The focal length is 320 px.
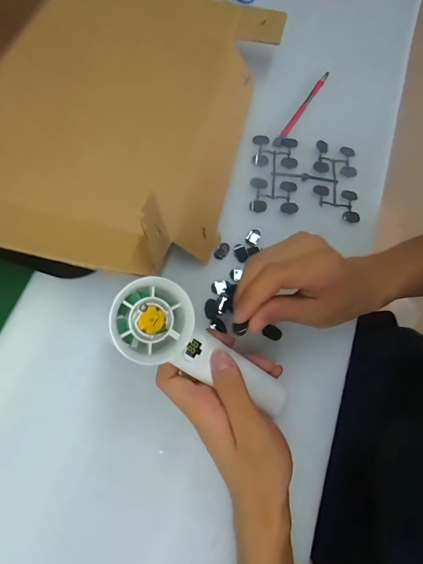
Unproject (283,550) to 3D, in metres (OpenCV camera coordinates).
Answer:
(0.046, 0.171, 0.210)

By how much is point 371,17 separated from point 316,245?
0.866 meters

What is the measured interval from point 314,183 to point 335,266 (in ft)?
0.609

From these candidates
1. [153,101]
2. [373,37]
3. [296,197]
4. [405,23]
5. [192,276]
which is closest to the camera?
[192,276]

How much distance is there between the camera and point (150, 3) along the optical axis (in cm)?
36.9

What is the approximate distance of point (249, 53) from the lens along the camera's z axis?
378 mm

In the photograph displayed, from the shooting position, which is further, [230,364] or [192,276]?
[192,276]

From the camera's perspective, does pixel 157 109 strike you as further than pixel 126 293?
Yes

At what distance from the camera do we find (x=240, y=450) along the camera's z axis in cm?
20.9

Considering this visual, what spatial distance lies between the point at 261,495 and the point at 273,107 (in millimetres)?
462

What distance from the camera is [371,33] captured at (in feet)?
2.768

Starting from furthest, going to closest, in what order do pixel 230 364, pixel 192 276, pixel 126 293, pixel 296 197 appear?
pixel 296 197 > pixel 192 276 > pixel 230 364 > pixel 126 293

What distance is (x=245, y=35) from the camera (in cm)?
37.6

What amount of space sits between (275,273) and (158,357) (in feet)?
0.312

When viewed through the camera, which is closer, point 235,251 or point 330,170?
point 235,251

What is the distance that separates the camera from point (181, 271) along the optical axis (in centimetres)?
32.5

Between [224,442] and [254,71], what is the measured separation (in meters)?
0.421

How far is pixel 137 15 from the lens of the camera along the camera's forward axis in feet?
1.218

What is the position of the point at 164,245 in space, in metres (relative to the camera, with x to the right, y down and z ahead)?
(-0.043, -0.033, 0.291)

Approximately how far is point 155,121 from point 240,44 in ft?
0.447

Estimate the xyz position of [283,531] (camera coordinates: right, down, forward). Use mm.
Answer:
(46, 161, 212)

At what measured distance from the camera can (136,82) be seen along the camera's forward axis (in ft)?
1.317

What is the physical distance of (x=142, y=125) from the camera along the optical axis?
41.8cm
